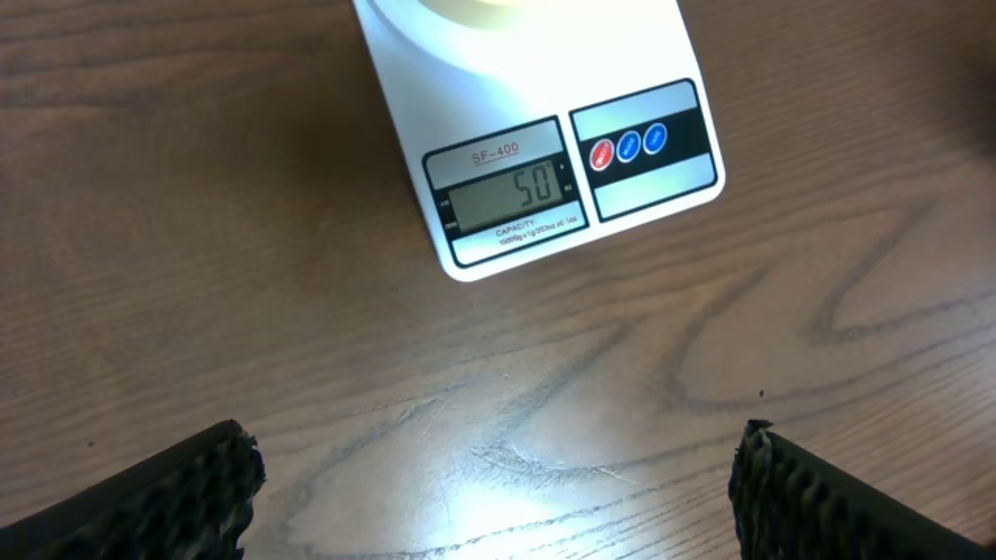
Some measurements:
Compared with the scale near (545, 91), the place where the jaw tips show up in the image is lower.
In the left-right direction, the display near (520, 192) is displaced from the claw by 1 cm to the right.
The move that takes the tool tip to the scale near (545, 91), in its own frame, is 2 cm to the right, 5 cm up and 18 cm forward.
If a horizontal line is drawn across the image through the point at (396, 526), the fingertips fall above it.
